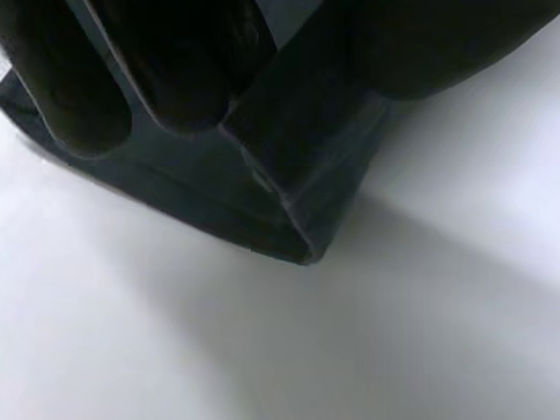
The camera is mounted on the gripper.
Query: Compute the depth of pixel column 526, row 311 in camera coordinates. In centimetres, please. Leave out the unit.
Result: 16.5
Query: At what distance from the camera does pixel column 318, row 271 appear? In centimetres, please. Leave out the unit.
Result: 19.6
Query: For this image, is the camera closer to pixel column 124, row 189 or not, when compared with pixel column 551, row 72?
Result: no
Query: Find the depth of pixel column 476, row 103. In centimetres, please. Leave out the unit.
Result: 20.2
Query: Compared with pixel column 85, row 321, is pixel column 57, row 194 closer to the camera?
Result: no
Query: How far is pixel column 551, row 72 away from pixel column 124, row 189? In centimetres, please. Leave out the unit.
Result: 15.9
